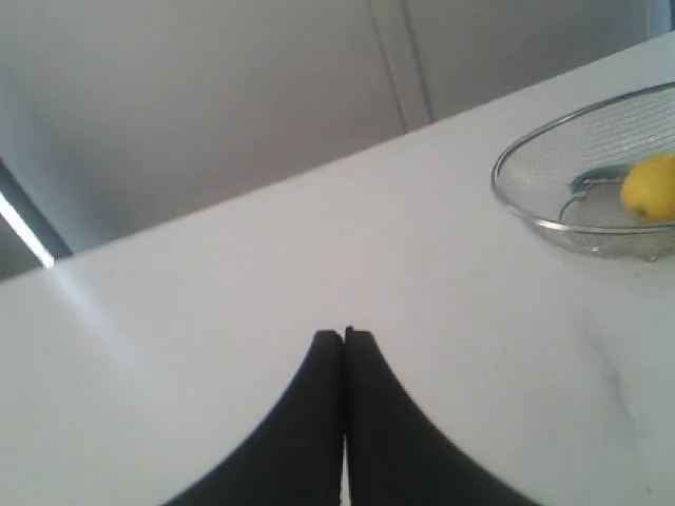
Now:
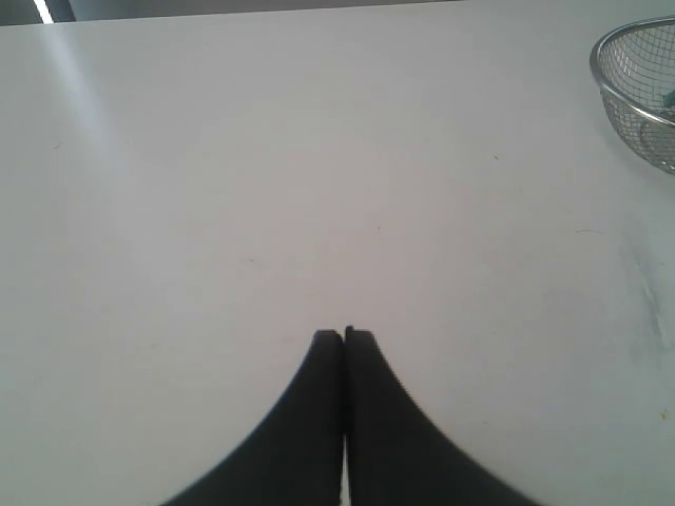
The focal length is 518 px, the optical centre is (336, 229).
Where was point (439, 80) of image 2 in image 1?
[385, 222]
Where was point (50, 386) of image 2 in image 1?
out of view
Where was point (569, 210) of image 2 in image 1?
[521, 316]
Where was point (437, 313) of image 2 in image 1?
hidden
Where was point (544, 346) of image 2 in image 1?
[534, 459]
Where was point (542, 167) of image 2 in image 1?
[489, 280]
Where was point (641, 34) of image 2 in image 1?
[530, 144]
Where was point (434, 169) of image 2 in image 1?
[400, 310]
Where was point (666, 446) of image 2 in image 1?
out of view
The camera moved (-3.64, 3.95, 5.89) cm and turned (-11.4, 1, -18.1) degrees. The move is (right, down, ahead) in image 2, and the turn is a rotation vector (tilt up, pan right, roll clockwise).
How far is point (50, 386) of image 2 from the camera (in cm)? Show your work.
Same point in image 1: out of view, so can't triangulate
Depth by eye: about 27.1 cm
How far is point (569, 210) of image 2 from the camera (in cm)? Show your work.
Same point in image 1: (521, 316)
Lens distortion: small
Corrected for the turn = (521, 316) rotated by (11.4, -1, 18.1) degrees = (488, 264)
Parallax in x = 488 - 569 = -81 px
Pixels from centre = 488 - 336 = 152 px
Depth = (focal length * move right - pixels from centre * move ahead) / parallax = (518 * (-3.64) - 152 * 5.89) / (-81) = (-1885.52 - 895.28) / (-81) = -2780.8 / (-81) = 34.3 cm
